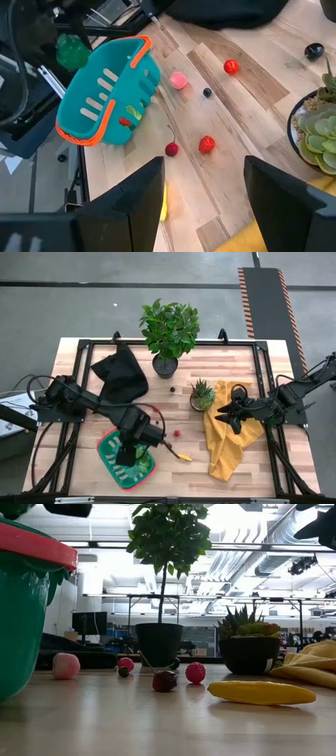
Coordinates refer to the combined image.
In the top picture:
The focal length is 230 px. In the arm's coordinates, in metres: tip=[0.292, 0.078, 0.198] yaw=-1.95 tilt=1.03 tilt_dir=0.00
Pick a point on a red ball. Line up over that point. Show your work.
Red ball: pixel (231, 66)
Going straight down, the gripper lands at: (290, 225)
Offset right in the image ≈ -0.034 m
Offset up in the image ≈ 0.252 m
Image right, in the arm's axes = (cos(yaw), sin(yaw)) = (cos(-1.95), sin(-1.95)) = (-0.370, -0.929)
Image up, in the arm's axes = (-sin(yaw), cos(yaw)) = (0.929, -0.370)
Move = offset right × image right + offset up × image up = -0.034 × (-0.370, -0.929) + 0.252 × (0.929, -0.370) = (0.247, -0.062) m
Target = tip + move = (0.292, 0.078) + (0.247, -0.062) = (0.539, 0.016) m
Distance to move = √(0.247² + (-0.062)²) = 0.255 m
Lined up to begin with (within 0.02 m)? 0.255 ≥ 0.02, so no
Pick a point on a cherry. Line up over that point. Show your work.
Cherry: pixel (171, 149)
Going straight down, the gripper lands at: (290, 225)
Offset right in the image ≈ -0.155 m
Offset up in the image ≈ 0.129 m
Image right, in the arm's axes = (cos(yaw), sin(yaw)) = (cos(-1.95), sin(-1.95)) = (-0.370, -0.929)
Image up, in the arm's axes = (-sin(yaw), cos(yaw)) = (0.929, -0.370)
Move = offset right × image right + offset up × image up = -0.155 × (-0.370, -0.929) + 0.129 × (0.929, -0.370) = (0.177, 0.096) m
Target = tip + move = (0.292, 0.078) + (0.177, 0.096) = (0.469, 0.174) m
Distance to move = √(0.177² + 0.096²) = 0.201 m
Lined up to begin with (within 0.02 m)? 0.201 ≥ 0.02, so no
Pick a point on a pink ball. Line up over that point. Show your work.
Pink ball: pixel (178, 80)
Going straight down, the gripper lands at: (290, 225)
Offset right in the image ≈ -0.137 m
Offset up in the image ≈ 0.266 m
Image right, in the arm's axes = (cos(yaw), sin(yaw)) = (cos(-1.95), sin(-1.95)) = (-0.370, -0.929)
Image up, in the arm's axes = (-sin(yaw), cos(yaw)) = (0.929, -0.370)
Move = offset right × image right + offset up × image up = -0.137 × (-0.370, -0.929) + 0.266 × (0.929, -0.370) = (0.298, 0.029) m
Target = tip + move = (0.292, 0.078) + (0.298, 0.029) = (0.590, 0.107) m
Distance to move = √(0.298² + 0.029²) = 0.299 m
Lined up to begin with (within 0.02 m)? 0.299 ≥ 0.02, so no
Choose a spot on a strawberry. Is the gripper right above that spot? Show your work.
Strawberry: pixel (206, 144)
Going straight down, the gripper lands at: (290, 225)
Offset right in the image ≈ -0.090 m
Offset up in the image ≈ 0.119 m
Image right, in the arm's axes = (cos(yaw), sin(yaw)) = (cos(-1.95), sin(-1.95)) = (-0.370, -0.929)
Image up, in the arm's axes = (-sin(yaw), cos(yaw)) = (0.929, -0.370)
Move = offset right × image right + offset up × image up = -0.090 × (-0.370, -0.929) + 0.119 × (0.929, -0.370) = (0.144, 0.040) m
Target = tip + move = (0.292, 0.078) + (0.144, 0.040) = (0.436, 0.118) m
Distance to move = √(0.144² + 0.040²) = 0.149 m
Lined up (within 0.02 m)? 0.149 ≥ 0.02, so no
